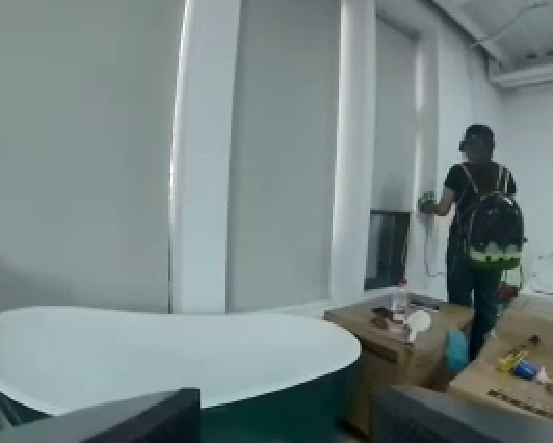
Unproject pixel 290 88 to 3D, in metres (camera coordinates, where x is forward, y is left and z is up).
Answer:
(1.744, -0.076, 0.772)

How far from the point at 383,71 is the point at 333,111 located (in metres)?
0.646

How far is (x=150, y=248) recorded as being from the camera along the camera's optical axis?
1386 mm

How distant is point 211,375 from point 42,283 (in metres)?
0.824

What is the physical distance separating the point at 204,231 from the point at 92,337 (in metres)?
0.634

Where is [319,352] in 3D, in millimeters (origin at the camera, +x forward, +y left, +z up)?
(1268, -182, -562)

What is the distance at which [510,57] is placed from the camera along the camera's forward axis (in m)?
2.679

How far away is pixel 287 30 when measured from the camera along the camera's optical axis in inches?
67.37

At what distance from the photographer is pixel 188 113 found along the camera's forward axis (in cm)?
131.3

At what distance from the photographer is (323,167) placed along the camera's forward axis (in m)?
1.907

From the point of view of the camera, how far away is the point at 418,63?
7.747ft

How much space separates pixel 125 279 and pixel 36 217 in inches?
18.53

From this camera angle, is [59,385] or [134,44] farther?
[134,44]

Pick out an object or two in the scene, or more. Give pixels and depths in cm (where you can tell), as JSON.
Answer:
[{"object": "bathtub", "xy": [177, 360], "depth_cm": 119.5}, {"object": "backpack", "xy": [479, 227]}]

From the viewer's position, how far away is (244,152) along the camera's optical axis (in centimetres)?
162.3

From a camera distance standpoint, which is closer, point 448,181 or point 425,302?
point 425,302

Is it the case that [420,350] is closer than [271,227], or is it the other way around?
[420,350]

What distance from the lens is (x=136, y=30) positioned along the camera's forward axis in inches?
50.40
